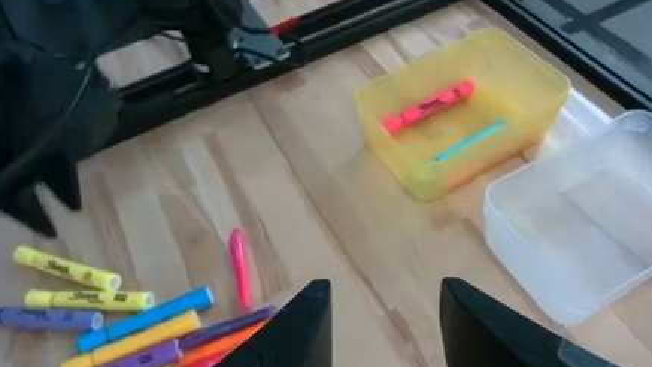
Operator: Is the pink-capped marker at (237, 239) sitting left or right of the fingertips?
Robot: left
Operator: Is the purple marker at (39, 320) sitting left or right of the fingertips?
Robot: left
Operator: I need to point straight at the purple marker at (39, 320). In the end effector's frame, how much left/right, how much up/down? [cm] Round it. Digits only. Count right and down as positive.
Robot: -29, 18
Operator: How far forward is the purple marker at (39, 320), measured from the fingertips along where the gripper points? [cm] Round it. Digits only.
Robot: 28
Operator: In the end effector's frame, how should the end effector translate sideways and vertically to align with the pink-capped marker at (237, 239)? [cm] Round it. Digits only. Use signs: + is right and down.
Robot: -12, 13
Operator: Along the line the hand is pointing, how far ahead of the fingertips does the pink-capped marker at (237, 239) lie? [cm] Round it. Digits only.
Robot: 34
